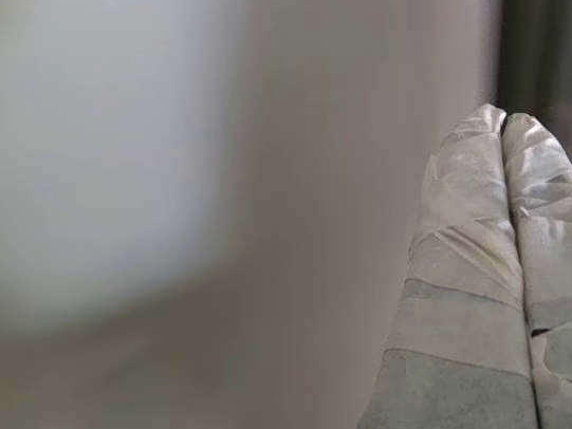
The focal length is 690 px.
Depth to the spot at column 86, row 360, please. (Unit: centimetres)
Approx. 53 centimetres.
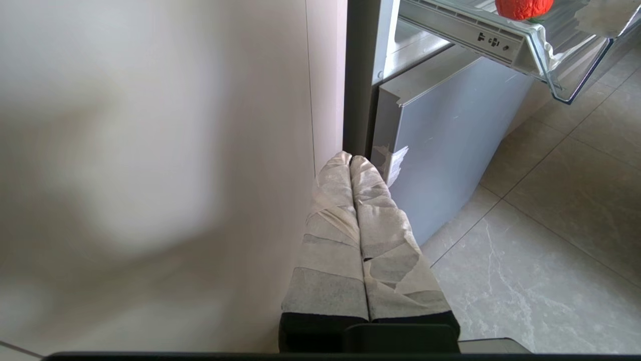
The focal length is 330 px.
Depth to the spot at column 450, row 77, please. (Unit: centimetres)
Approx. 51 centimetres.
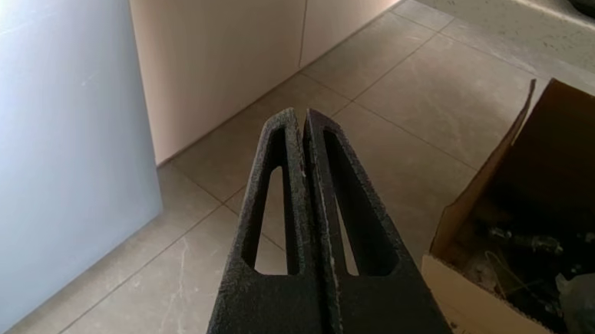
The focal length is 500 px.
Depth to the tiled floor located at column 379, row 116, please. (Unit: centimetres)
Approx. 158 centimetres.
